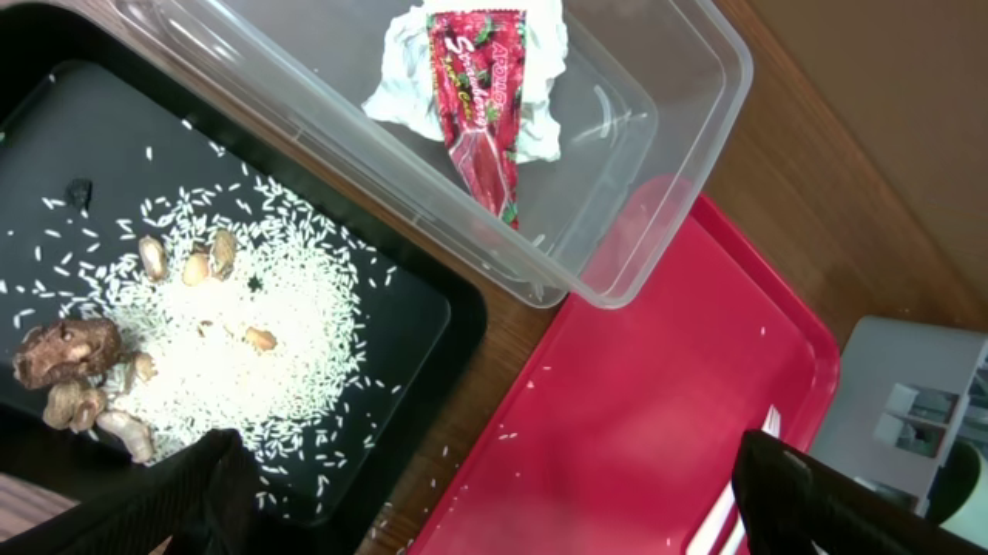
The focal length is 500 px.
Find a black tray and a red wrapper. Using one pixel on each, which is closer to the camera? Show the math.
Black tray: at (94, 107), depth ~ 25.3 cm
Red wrapper: at (474, 37), depth ~ 28.6 cm
Compare the depths: 25.3 < 28.6
Closer to the camera: black tray
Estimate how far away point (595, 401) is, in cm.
38.1
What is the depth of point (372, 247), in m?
0.310
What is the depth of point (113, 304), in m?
0.258
